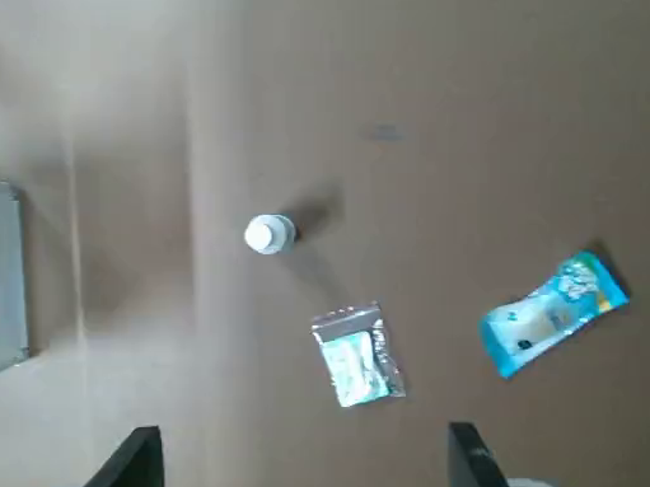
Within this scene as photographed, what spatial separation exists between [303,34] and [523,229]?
1.187ft

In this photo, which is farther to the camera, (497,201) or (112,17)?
(112,17)

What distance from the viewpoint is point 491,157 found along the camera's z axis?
1.951ft

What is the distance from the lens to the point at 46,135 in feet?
2.198

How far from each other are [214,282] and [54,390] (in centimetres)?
28.6

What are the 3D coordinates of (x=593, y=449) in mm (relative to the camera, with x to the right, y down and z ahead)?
(337, 259, 599)

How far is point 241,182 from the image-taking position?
638mm

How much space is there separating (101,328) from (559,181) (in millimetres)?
625

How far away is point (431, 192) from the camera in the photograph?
606 mm

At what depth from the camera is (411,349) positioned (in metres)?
0.621

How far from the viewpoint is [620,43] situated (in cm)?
56.8

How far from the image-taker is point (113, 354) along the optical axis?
67.7cm

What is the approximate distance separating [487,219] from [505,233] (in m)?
0.028

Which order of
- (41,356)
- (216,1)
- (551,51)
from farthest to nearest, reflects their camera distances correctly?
(41,356)
(216,1)
(551,51)

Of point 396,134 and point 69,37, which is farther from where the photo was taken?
point 69,37

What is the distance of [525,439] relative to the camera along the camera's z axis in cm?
60.9

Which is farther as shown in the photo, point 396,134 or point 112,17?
point 112,17

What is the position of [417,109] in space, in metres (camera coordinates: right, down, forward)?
(0.114, -0.163, 0.603)

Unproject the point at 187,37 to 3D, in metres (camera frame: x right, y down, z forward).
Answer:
(-0.175, -0.263, 0.636)

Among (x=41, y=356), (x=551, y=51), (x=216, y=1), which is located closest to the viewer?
(x=551, y=51)

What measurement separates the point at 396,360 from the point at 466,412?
111 mm

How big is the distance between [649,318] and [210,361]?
556 mm

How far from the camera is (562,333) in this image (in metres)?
0.590
